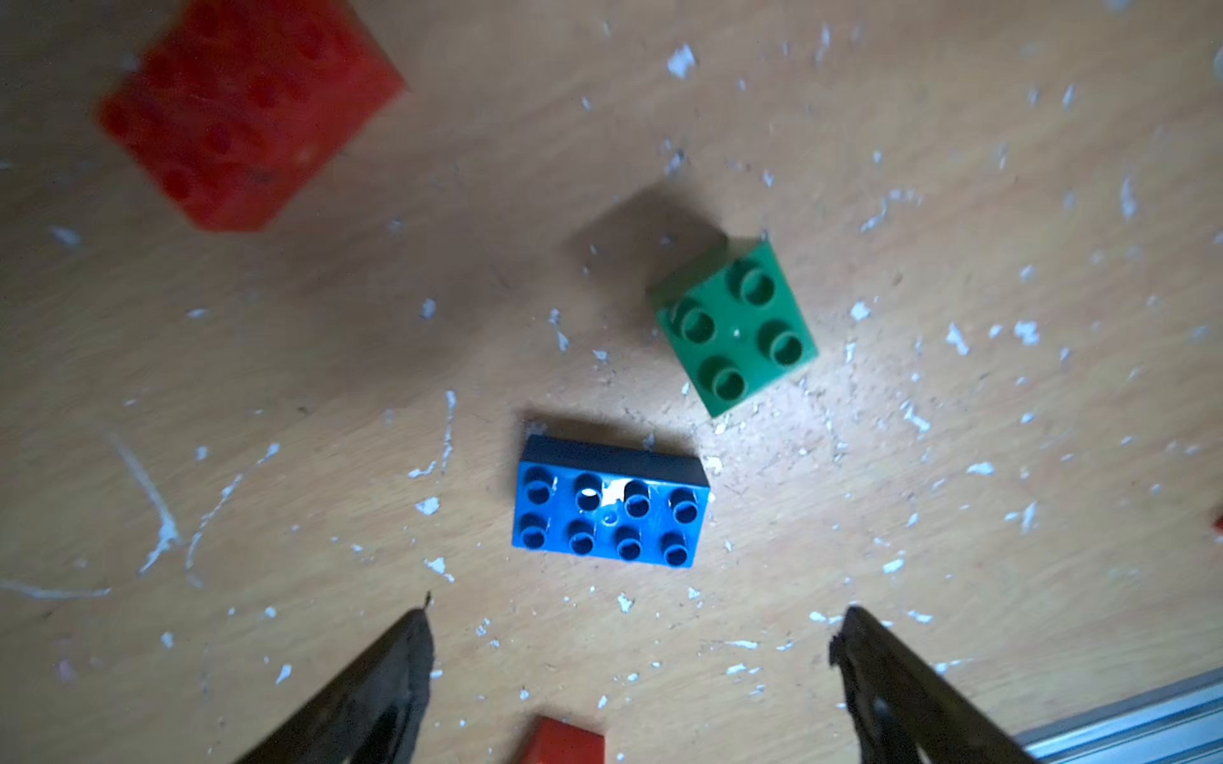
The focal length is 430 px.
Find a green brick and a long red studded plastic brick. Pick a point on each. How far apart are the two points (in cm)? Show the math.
Green brick: pixel (728, 314), depth ≈ 10.6 cm
Long red studded plastic brick: pixel (265, 81), depth ≈ 10.3 cm
Gap across the image ≈ 12.4 cm
Depth gap = 10.6 − 10.3 = 0.3 cm
Total distance = √(gap across the image² + depth gap²) = √(12.4² + 0.3²) = 12.4 cm
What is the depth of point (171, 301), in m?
0.133
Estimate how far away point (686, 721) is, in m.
0.204
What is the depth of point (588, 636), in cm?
18.5
